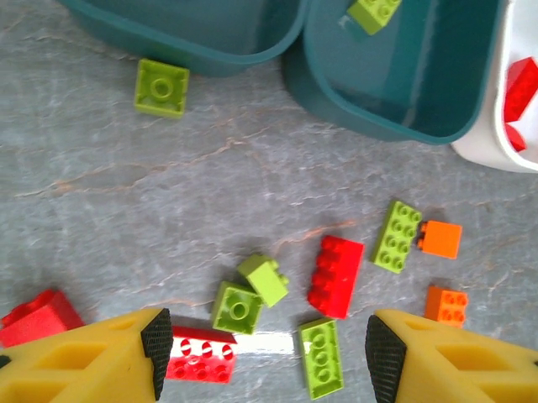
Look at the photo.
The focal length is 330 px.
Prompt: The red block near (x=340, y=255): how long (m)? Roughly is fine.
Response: About 0.06 m.

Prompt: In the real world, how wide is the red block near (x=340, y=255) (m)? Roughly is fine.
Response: About 0.04 m.

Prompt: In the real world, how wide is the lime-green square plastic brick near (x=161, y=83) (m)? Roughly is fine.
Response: About 0.03 m.

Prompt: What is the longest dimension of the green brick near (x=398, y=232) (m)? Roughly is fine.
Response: About 0.06 m.

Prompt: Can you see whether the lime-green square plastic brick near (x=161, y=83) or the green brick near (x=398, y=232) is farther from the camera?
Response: The green brick.

